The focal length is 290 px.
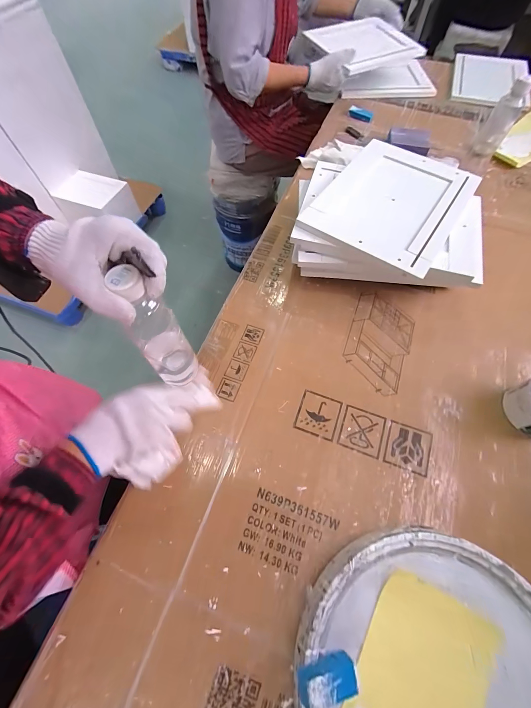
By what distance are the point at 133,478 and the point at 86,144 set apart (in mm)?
1597

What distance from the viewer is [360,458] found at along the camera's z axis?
1.364 ft

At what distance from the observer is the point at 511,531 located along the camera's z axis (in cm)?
37.3

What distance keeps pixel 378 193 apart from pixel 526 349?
0.364m

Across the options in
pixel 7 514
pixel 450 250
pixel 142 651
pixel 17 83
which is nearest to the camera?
pixel 7 514

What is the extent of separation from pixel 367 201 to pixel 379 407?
0.336 metres

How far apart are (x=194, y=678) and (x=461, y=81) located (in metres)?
1.481

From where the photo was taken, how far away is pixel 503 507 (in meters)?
0.387

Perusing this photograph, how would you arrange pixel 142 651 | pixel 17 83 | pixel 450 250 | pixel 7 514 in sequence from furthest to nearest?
pixel 17 83 > pixel 450 250 > pixel 142 651 > pixel 7 514

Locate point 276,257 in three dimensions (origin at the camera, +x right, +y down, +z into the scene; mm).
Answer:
(22, -194, 585)

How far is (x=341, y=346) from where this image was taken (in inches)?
19.48

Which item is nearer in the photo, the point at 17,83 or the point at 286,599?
the point at 286,599

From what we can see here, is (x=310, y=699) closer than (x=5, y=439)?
Yes

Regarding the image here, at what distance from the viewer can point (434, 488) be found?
1.301 feet

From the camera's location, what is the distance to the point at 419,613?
32.7 centimetres

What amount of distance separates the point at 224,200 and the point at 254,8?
57.2cm

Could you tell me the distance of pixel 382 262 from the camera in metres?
0.436

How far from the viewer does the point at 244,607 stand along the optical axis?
1.131ft

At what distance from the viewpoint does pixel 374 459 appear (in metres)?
0.415

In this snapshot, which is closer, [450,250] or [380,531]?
[380,531]

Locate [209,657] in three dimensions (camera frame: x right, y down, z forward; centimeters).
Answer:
(-6.3, 34.0, 32.6)

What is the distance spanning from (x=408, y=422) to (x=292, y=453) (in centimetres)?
18.0

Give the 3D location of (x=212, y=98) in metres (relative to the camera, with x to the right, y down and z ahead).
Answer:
(-0.156, -0.749, 0.853)
